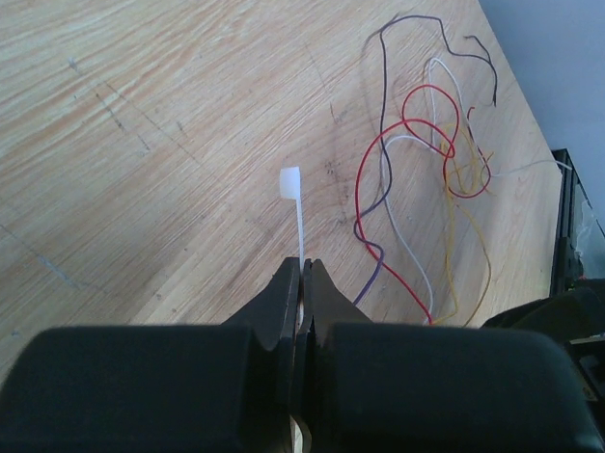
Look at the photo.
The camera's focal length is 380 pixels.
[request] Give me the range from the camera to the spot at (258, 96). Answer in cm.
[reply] About 22.1 centimeters.
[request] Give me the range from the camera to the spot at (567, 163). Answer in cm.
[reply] About 67.7 centimeters.
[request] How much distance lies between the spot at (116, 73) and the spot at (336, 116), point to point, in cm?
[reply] About 14.6 centimeters.
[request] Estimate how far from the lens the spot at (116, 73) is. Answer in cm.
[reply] About 16.8 centimeters.
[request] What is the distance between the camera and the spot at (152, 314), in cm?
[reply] About 16.0 centimeters.
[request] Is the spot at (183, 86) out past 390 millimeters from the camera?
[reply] No.
